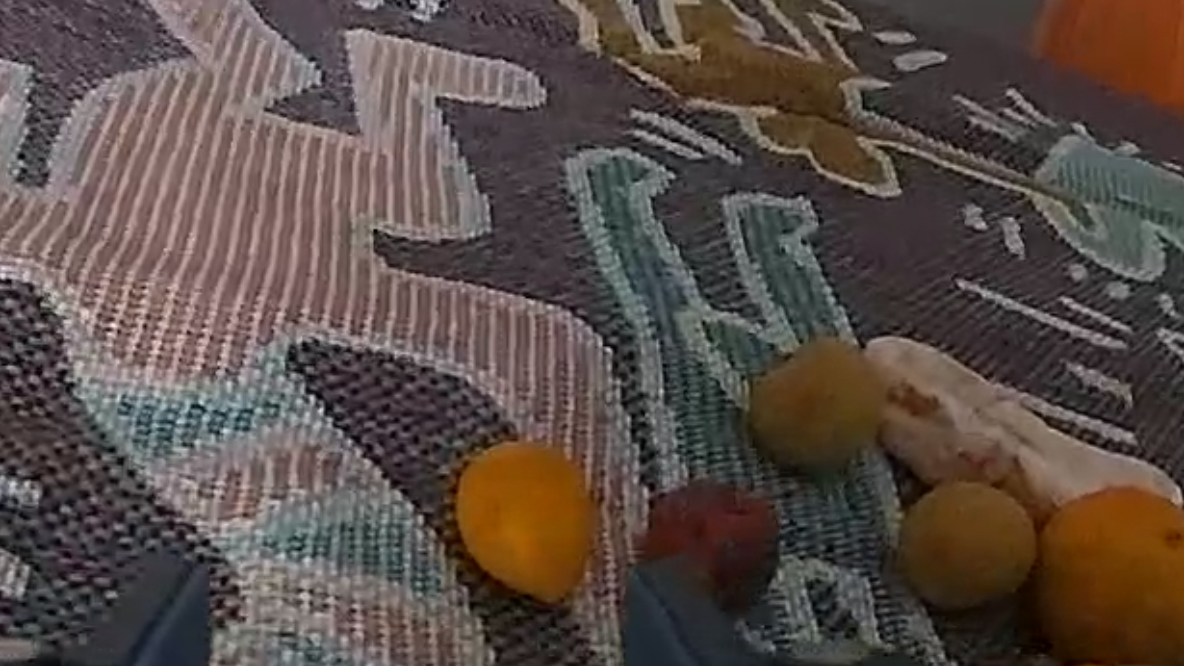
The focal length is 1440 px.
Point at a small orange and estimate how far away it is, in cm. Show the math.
Position in the image: (520, 505)
Opposite edges: (524, 441), (524, 593)
Span in the image = 593 - 441 = 152 px
True span: about 2.6 cm
Depth = focal length * true span / span in the image = 1440 * 2.6 / 152 = 24.6 cm
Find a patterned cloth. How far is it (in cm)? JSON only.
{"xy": [222, 183], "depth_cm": 31.7}
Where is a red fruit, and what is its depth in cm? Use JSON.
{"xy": [734, 539], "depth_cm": 24.5}
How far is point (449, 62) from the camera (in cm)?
41.1
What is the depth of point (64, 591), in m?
0.21
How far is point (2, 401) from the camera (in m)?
0.24
